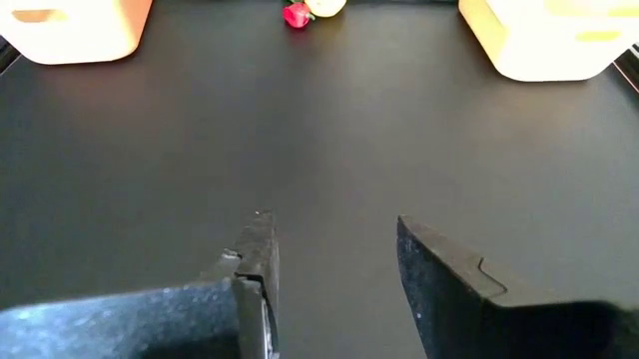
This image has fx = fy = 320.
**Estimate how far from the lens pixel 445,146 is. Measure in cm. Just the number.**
30.3

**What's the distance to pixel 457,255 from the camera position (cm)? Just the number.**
7.5

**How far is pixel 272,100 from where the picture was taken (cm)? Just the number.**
33.5

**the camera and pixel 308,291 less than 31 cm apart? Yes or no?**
Yes

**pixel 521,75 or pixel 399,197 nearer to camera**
pixel 399,197

